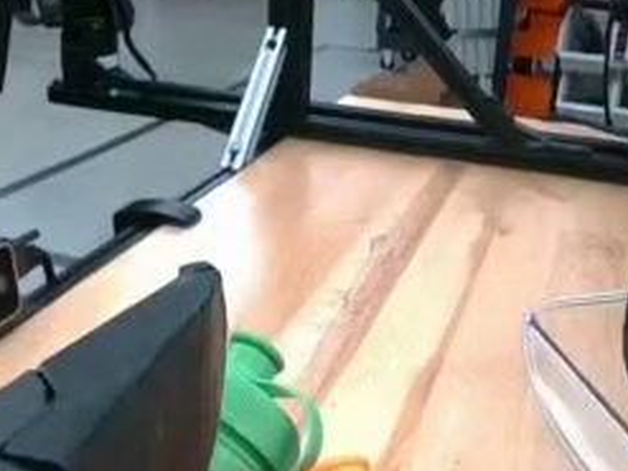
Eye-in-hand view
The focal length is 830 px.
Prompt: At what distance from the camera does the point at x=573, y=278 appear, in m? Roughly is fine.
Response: About 0.54 meters.

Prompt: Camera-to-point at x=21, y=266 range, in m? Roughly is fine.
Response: About 0.47 meters.

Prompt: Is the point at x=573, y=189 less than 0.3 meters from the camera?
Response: No.

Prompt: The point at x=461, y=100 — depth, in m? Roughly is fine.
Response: About 0.74 meters.

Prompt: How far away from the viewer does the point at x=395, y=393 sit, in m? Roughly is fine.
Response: About 0.42 meters.

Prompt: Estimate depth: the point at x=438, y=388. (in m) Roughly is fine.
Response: About 0.43 meters.

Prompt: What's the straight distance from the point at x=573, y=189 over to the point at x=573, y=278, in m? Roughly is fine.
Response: About 0.17 meters.

